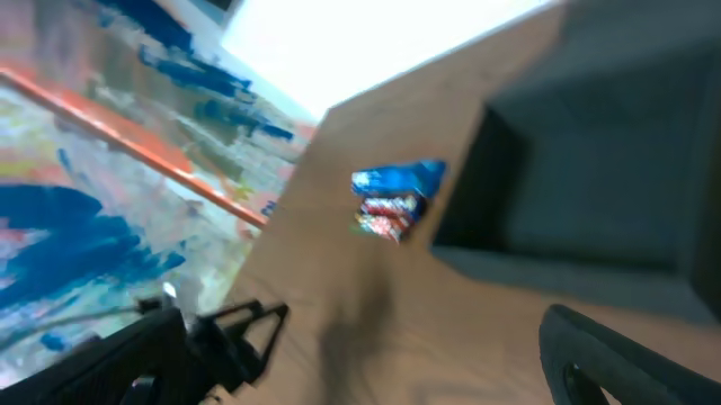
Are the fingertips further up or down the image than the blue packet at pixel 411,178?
Down

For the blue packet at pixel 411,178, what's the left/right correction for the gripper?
Right: 7.3 cm

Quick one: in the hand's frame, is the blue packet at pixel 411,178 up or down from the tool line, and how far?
Down: 11.2 cm

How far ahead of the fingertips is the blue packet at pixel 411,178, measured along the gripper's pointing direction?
40.7 cm

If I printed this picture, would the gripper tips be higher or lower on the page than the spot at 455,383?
Higher

